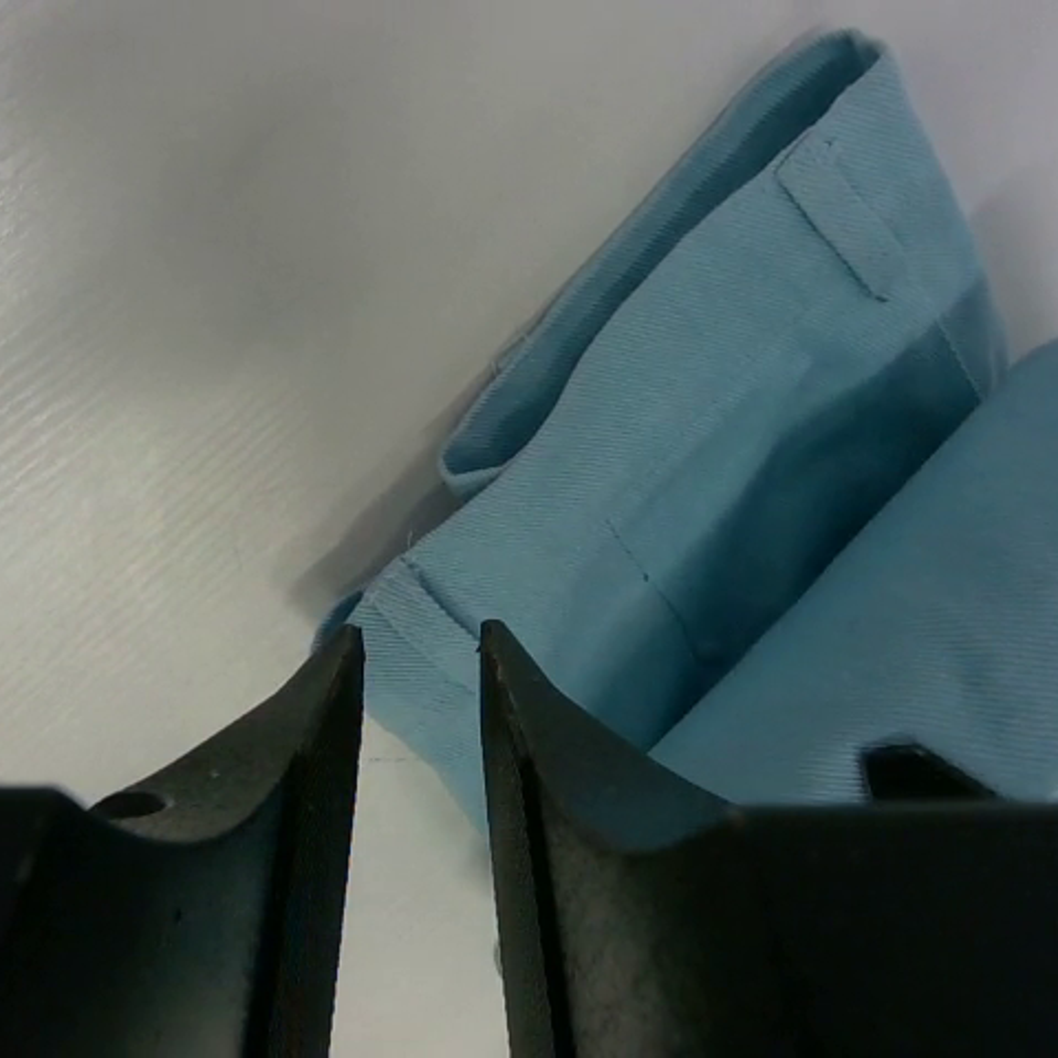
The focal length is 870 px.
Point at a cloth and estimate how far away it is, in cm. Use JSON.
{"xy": [779, 336], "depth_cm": 23.4}
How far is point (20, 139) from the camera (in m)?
0.164
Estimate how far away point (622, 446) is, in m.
0.230
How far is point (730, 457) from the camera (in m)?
0.243
